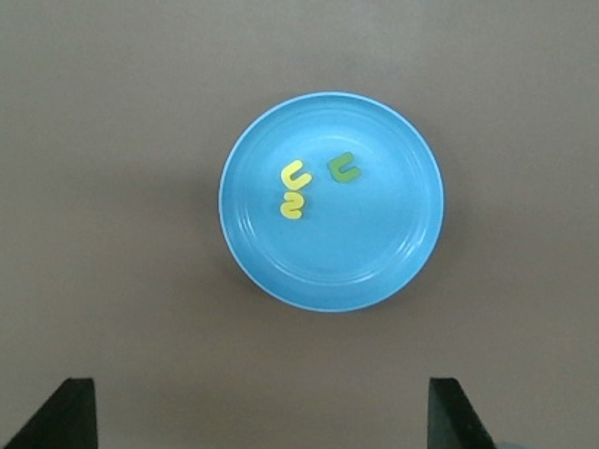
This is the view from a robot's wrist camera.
how far forward along the approach axis is the blue plate at (x=382, y=257) relative to the finger tips Answer: 355 millimetres
does the tool need to go right to center on the blue plate at (x=382, y=257) Answer: yes
